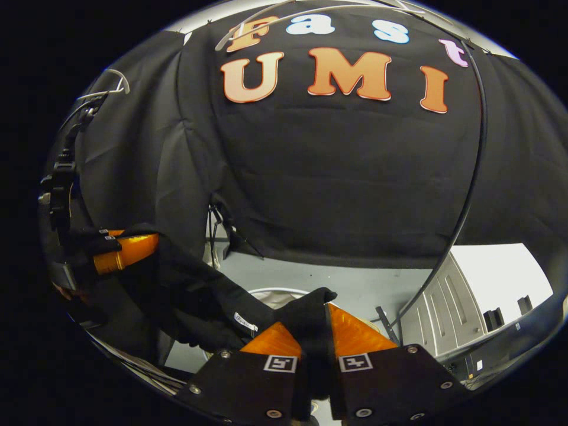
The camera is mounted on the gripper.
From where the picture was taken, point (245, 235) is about 47.7 inches away.
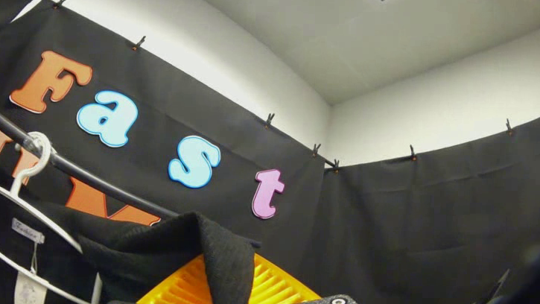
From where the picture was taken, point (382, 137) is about 75.5 inches away.
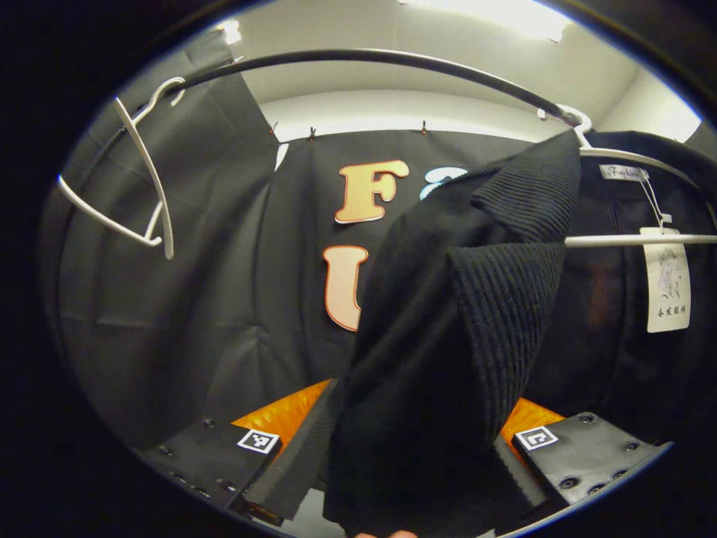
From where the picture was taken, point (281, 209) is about 35.1 inches away.
